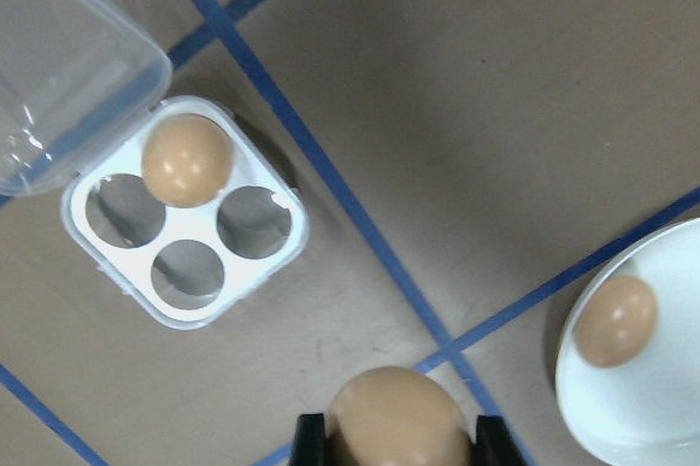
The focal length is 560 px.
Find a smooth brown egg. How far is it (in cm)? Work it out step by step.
Pixel: (396, 449)
Edge pixels: (330, 456), (471, 449)
Span in pixels = sqrt((471 - 330)**2 + (456 - 449)**2) = 141 px
Physical span ~ 3.6 cm
Depth = focal length * physical span / span in pixels = 560 * 3.6 / 141 = 14.3 cm
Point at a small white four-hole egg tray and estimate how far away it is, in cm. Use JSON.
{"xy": [187, 225], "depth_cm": 28.9}
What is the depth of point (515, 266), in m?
0.34
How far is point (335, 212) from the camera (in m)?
0.32
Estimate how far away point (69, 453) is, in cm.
37.0
